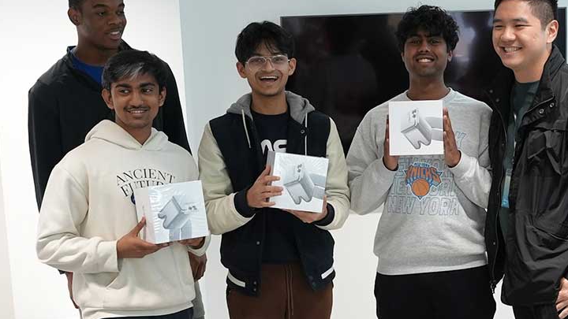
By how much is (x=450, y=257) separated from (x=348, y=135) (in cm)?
177

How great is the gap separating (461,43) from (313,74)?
73 centimetres

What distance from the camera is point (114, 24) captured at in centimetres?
290

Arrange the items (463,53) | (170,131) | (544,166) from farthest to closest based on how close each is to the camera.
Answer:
(463,53)
(170,131)
(544,166)

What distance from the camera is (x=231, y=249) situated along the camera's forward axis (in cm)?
277

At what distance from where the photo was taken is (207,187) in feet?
9.11

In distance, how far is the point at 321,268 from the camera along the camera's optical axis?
108 inches

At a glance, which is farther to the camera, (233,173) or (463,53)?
(463,53)

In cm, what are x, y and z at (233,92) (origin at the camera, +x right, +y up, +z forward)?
(-24, 32, 428)

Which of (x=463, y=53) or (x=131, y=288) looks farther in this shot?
(x=463, y=53)

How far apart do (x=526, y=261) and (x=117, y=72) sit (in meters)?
1.26

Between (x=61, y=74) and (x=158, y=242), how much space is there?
788 mm

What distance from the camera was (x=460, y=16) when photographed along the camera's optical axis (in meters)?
4.15

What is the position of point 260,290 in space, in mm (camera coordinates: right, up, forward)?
(-73, -418, 2762)

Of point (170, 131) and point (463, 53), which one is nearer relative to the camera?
point (170, 131)

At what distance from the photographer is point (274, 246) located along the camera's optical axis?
9.01ft

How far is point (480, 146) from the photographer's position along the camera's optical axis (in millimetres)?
2662

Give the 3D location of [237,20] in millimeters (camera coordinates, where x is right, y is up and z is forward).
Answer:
(-217, 670, 4247)

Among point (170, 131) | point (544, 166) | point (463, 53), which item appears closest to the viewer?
point (544, 166)

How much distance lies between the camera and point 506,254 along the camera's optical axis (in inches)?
100

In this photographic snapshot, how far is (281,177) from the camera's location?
2.57 metres

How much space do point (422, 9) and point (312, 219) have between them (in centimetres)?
73

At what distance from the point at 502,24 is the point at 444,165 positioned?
47cm
